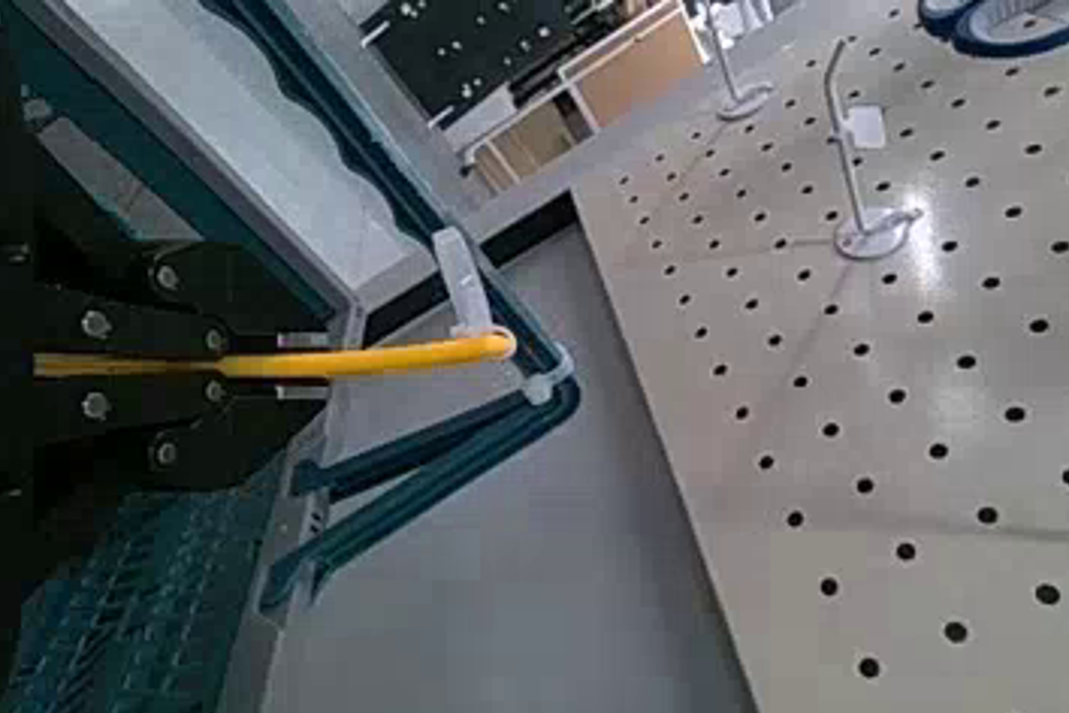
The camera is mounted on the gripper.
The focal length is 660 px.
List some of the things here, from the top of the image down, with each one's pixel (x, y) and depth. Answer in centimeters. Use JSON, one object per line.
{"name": "white metal peg hook", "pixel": [741, 101], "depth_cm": 44.0}
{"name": "white metal peg hook", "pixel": [871, 234], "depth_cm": 31.4}

